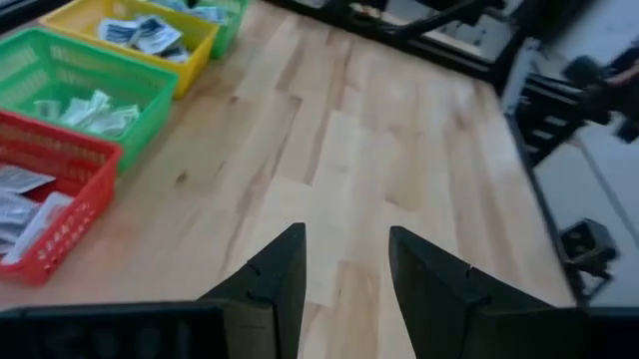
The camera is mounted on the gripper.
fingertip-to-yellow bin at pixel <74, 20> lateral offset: 0.296 m left
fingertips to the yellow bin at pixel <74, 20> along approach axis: 0.311 m
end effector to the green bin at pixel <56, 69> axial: 0.264 m
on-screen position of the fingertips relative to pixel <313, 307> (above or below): Above
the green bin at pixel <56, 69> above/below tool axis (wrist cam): 0.053 m up
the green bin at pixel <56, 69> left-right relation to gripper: Left
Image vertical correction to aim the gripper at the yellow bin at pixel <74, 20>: Up
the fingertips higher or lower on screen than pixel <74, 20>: Lower
